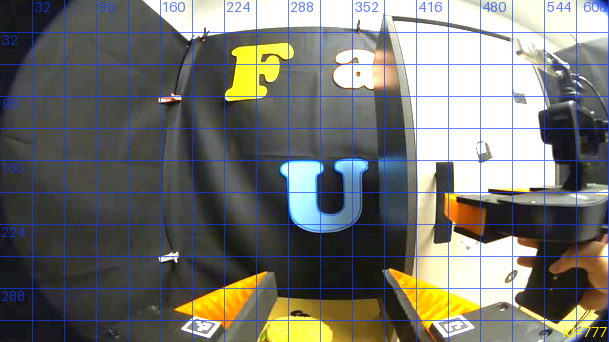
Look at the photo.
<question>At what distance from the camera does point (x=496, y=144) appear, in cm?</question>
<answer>26.8 centimetres</answer>
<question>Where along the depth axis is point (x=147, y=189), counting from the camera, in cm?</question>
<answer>64.9 centimetres</answer>
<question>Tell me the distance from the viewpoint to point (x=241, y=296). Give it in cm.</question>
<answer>10.8 centimetres</answer>
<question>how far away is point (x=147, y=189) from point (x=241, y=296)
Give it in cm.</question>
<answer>75.1 centimetres</answer>
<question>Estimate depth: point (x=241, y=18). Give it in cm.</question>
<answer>88.7 centimetres</answer>
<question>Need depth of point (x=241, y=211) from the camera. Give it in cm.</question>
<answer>77.2 centimetres</answer>
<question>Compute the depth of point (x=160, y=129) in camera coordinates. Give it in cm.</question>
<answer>72.7 centimetres</answer>
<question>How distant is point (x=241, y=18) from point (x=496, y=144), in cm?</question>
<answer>125.4 centimetres</answer>
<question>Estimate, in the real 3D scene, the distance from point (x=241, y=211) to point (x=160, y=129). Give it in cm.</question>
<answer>48.2 centimetres</answer>
